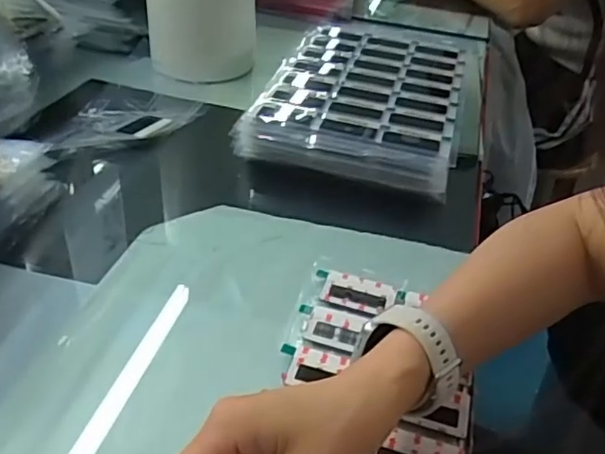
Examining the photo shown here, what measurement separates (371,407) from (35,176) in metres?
0.364

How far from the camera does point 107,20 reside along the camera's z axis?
736 millimetres

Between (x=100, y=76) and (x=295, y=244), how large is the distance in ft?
1.259

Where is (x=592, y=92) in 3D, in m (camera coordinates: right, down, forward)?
(0.627, -0.291, 1.284)

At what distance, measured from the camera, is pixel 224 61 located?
753 millimetres

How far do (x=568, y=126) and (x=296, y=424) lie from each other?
122.2 cm

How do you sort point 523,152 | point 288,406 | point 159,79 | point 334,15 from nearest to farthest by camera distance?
point 288,406 → point 159,79 → point 334,15 → point 523,152

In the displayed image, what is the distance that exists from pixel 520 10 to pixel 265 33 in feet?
1.687

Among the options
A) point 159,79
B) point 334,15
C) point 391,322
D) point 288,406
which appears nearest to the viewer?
point 288,406

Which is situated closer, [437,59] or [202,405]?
[202,405]

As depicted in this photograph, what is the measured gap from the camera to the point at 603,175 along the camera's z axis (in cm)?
141.9

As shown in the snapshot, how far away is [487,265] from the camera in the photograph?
37.2cm

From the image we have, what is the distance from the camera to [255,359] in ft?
1.288

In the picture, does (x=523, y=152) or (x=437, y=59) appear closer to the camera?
(x=437, y=59)

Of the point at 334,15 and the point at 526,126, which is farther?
the point at 526,126

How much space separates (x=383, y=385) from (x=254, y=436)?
0.223 ft

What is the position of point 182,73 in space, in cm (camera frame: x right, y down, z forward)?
(-14.8, -19.0, 73.3)

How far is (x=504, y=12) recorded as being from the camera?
110.9 cm

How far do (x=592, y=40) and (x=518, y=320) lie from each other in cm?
107.7

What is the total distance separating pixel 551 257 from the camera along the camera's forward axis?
0.386 m

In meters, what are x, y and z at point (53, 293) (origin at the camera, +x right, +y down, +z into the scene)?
(-0.182, 0.049, 0.435)

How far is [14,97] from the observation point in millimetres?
556

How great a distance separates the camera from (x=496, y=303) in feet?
1.194
